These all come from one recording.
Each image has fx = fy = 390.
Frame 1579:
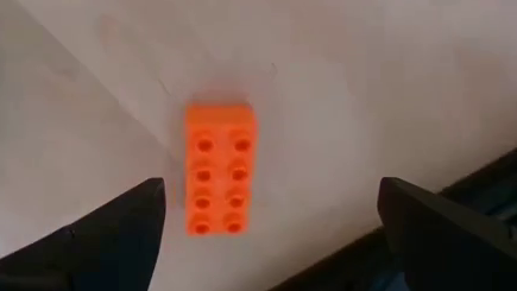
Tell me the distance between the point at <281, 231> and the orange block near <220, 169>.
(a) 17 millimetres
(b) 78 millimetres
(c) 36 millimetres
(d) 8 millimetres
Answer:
b
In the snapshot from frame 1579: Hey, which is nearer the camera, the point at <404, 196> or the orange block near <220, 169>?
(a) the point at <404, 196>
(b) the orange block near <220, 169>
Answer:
a
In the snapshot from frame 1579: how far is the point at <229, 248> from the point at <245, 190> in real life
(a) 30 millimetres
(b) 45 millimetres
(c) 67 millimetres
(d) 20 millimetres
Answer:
c
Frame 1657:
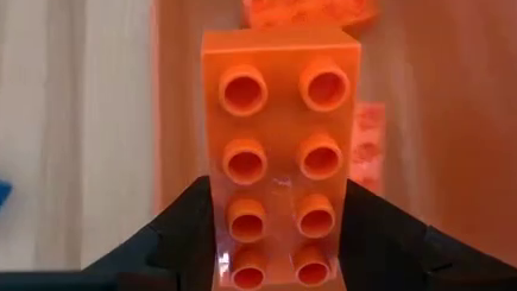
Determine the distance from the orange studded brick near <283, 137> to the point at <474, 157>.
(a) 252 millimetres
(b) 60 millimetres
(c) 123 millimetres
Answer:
c
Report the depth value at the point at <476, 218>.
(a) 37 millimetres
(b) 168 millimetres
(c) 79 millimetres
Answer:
b
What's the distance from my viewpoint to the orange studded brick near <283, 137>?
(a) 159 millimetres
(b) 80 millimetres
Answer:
b
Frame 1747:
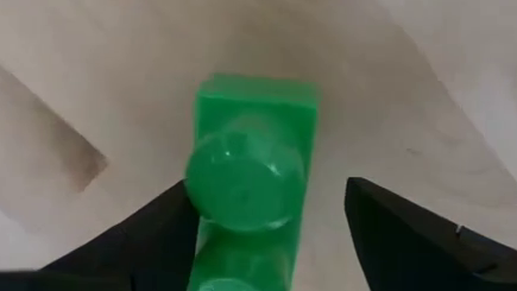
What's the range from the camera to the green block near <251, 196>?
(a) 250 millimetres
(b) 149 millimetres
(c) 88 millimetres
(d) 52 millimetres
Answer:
c
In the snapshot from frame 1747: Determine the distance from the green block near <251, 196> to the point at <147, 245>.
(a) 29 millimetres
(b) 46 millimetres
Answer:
a
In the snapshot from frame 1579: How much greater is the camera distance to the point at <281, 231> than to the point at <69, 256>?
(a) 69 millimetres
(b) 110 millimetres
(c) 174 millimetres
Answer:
c
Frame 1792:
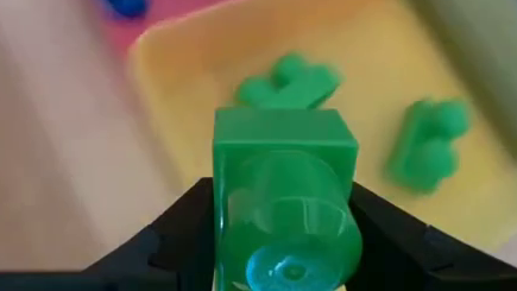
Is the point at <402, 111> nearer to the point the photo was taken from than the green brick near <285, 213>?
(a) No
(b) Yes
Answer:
a
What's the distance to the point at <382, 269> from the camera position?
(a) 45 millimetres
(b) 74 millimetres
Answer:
b
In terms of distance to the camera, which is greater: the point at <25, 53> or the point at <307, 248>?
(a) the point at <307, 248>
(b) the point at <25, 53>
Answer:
b
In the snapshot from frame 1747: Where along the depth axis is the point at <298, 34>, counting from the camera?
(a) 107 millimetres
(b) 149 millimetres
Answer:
a
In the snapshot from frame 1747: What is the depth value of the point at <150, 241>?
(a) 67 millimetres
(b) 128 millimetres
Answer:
a
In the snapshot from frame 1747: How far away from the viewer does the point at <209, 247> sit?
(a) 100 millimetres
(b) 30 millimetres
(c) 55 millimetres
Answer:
a
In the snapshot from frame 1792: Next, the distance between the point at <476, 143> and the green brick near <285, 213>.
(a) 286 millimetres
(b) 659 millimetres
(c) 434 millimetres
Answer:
a
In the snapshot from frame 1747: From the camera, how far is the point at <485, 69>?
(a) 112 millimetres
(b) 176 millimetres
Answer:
a
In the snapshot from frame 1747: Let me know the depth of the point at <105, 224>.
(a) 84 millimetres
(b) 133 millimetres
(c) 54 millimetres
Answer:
b
